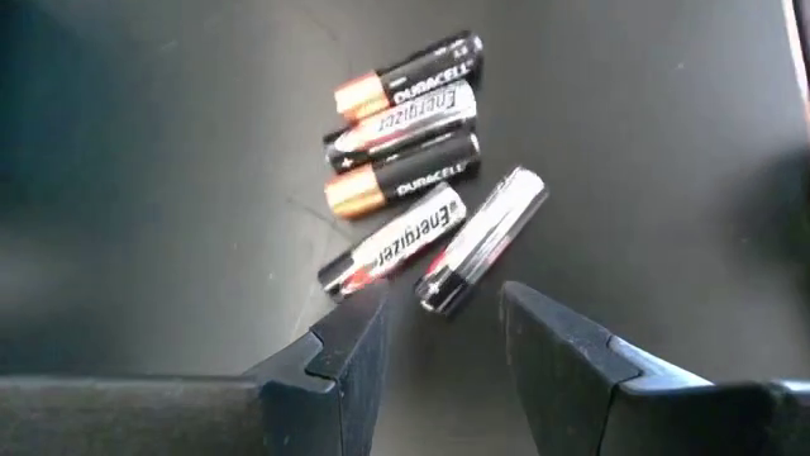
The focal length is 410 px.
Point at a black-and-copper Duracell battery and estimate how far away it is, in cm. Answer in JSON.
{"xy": [446, 62], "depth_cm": 13.5}
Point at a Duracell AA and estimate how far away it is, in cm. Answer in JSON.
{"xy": [446, 157], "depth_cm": 12.9}
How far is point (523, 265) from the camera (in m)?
0.133
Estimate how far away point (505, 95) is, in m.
0.141
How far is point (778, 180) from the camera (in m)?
0.128
